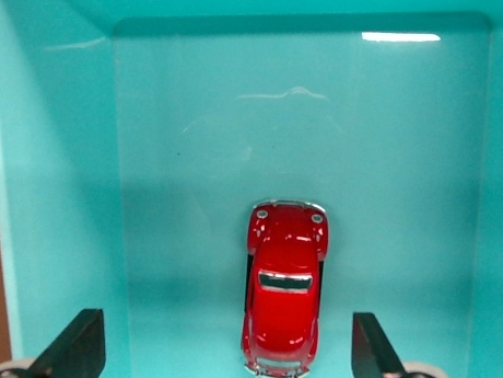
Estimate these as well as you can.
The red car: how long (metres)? Roughly 0.101m at its longest.
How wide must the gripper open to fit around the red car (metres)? Something like 0.040m.
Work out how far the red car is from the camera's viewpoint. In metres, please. Estimated at 0.225m.
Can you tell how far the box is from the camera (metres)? Approximately 0.210m.
